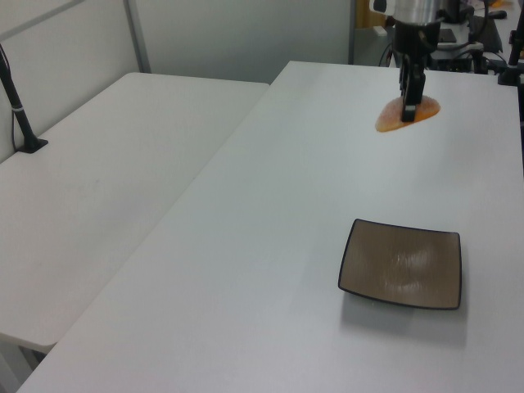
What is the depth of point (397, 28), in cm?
84.8
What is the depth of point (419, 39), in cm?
83.2
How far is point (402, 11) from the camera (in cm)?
81.7
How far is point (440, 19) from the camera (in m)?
0.817
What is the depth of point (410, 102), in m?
0.879
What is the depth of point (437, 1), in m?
0.794
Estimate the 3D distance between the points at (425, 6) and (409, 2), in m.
0.026
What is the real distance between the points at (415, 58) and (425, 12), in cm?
7.7
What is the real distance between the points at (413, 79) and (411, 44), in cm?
5.9
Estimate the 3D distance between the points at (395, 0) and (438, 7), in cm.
6.9
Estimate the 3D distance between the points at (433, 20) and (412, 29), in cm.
3.7
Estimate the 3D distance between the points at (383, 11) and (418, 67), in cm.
11.5
